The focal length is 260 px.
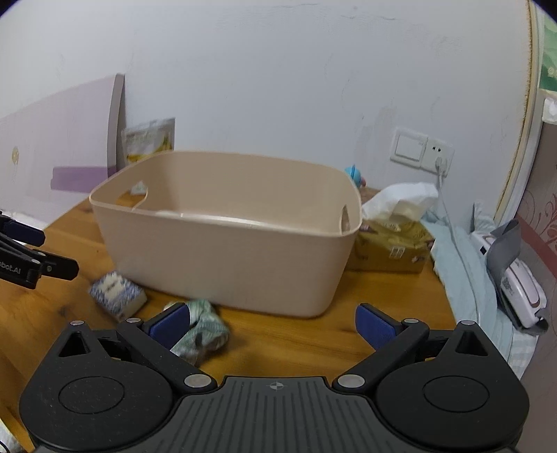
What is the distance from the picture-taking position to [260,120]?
0.61 m

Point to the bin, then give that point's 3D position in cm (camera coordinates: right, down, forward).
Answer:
[226,240], at (-4.0, -0.4, 20.9)

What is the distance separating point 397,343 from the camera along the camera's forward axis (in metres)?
0.07

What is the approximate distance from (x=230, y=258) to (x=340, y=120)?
0.51 metres

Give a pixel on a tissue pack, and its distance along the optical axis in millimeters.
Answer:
(393, 229), 343 millimeters

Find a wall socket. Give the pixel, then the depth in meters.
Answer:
[422,151], 0.554 meters

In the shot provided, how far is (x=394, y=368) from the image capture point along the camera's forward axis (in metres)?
0.06

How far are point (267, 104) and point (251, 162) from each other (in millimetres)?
306

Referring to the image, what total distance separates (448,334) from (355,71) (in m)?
0.62

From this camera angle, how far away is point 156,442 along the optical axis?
0.04m

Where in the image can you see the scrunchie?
(200, 330)

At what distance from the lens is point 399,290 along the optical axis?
32.8cm

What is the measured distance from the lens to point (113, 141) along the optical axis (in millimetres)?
638

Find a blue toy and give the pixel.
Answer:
[354,174]

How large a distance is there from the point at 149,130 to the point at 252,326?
43.7cm

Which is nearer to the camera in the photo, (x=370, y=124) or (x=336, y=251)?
(x=336, y=251)

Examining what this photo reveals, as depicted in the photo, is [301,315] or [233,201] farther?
[233,201]

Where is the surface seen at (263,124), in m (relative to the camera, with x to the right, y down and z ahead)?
(-0.031, -0.304, 0.612)

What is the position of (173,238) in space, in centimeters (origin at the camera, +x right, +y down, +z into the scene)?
(-9.0, -0.5, 21.7)

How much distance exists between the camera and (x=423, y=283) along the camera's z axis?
1.118ft

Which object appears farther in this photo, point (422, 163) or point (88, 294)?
point (422, 163)

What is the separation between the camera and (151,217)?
206mm
